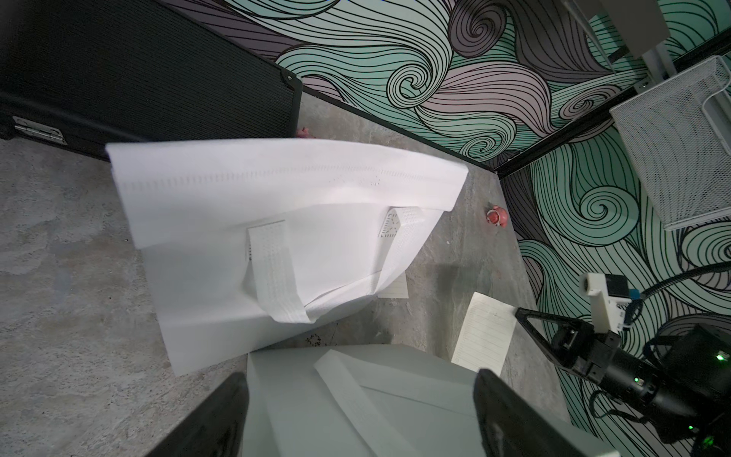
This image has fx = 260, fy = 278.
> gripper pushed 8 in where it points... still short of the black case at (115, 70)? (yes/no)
yes
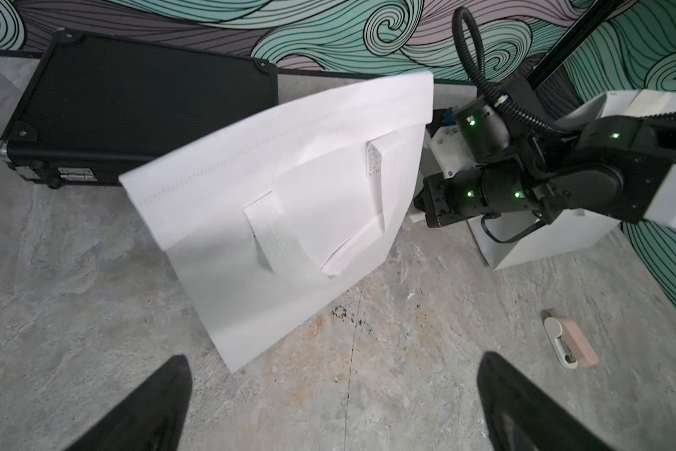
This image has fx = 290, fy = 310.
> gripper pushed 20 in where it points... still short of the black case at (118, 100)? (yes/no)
no
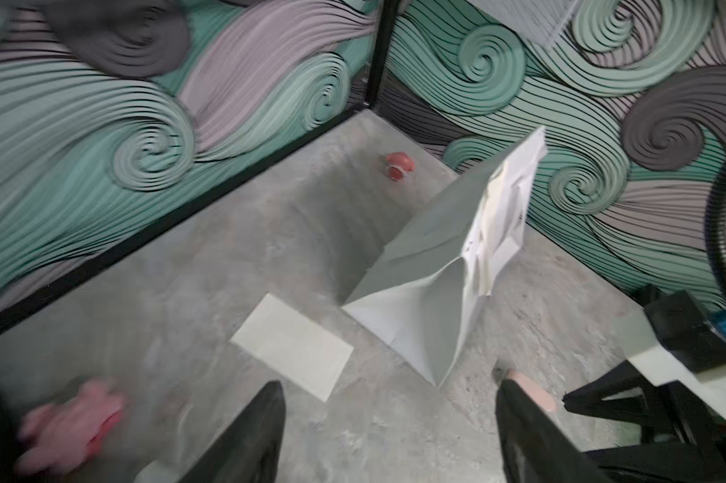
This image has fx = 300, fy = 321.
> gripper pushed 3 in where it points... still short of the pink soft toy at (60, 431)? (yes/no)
yes
